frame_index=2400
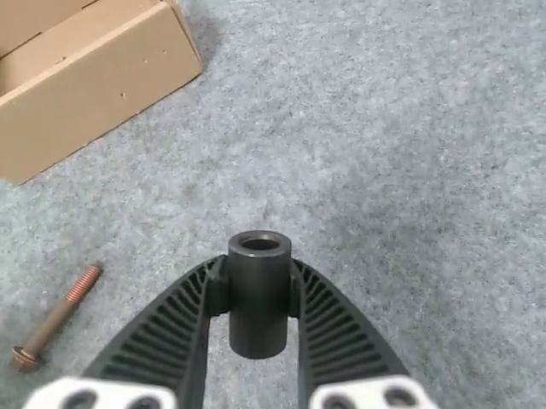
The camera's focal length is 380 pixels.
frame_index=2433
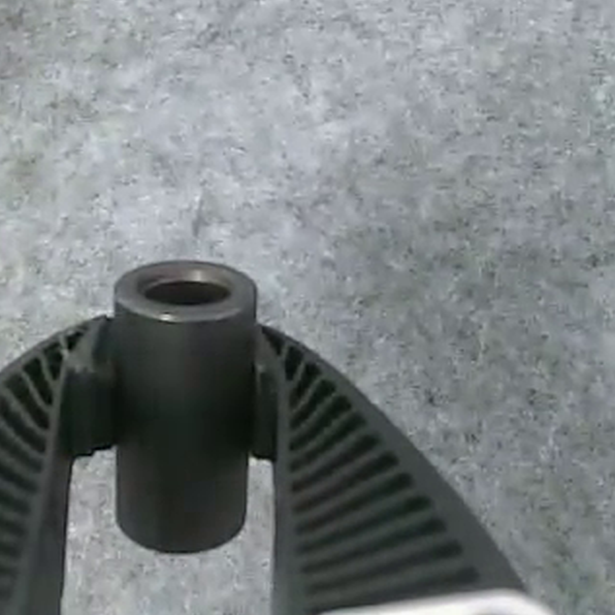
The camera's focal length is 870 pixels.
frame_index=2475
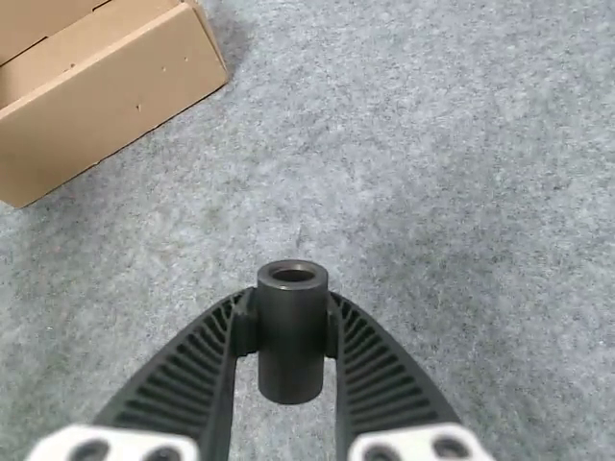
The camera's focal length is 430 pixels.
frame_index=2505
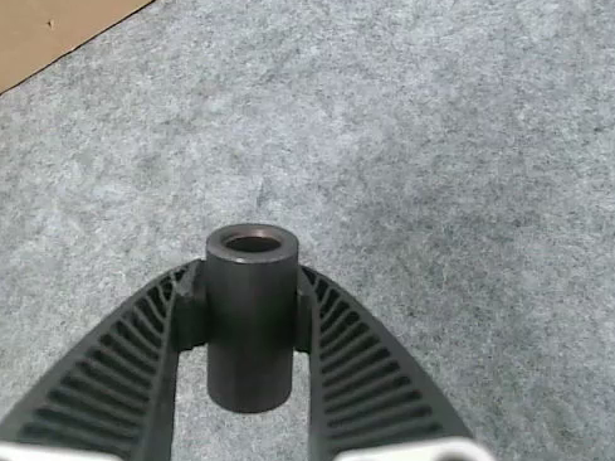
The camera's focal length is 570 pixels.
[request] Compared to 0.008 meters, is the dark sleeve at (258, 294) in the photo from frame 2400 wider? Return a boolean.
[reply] True
